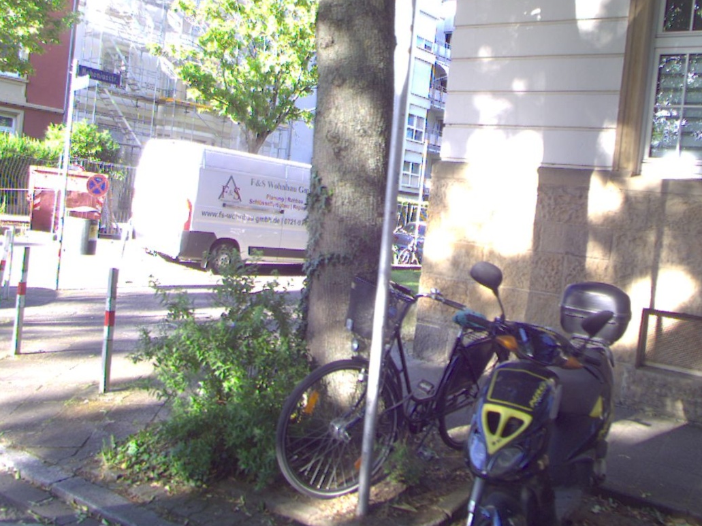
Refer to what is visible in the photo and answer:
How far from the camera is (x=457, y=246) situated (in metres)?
6.72

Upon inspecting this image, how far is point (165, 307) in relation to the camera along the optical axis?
8.74m

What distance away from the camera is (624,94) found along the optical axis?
581cm

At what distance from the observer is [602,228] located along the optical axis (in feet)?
19.3

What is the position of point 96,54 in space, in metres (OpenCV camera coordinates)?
(-10.57, -8.38, 28.39)

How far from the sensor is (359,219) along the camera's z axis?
13.2ft

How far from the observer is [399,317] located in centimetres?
337

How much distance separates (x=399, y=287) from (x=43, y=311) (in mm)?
5679

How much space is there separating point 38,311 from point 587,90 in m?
6.36

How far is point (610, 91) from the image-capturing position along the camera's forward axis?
5.91 meters

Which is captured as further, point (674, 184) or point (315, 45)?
point (674, 184)

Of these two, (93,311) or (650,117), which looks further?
(93,311)

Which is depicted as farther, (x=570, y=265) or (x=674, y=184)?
(x=570, y=265)

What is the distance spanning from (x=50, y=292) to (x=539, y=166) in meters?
6.86

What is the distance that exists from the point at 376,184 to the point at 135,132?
28176 millimetres

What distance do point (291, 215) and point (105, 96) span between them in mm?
17899

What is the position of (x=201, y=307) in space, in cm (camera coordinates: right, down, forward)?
(-196, 56, 906)

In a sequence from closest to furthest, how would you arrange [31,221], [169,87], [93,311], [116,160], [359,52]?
[359,52] < [93,311] < [31,221] < [116,160] < [169,87]

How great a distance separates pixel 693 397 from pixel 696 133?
2.22 meters

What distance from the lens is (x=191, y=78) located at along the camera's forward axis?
23.0 meters

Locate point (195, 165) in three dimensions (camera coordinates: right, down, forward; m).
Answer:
(-2.90, -1.78, 12.76)

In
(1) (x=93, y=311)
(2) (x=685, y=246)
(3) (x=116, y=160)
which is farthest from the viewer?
(3) (x=116, y=160)

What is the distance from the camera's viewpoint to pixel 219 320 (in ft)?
27.0
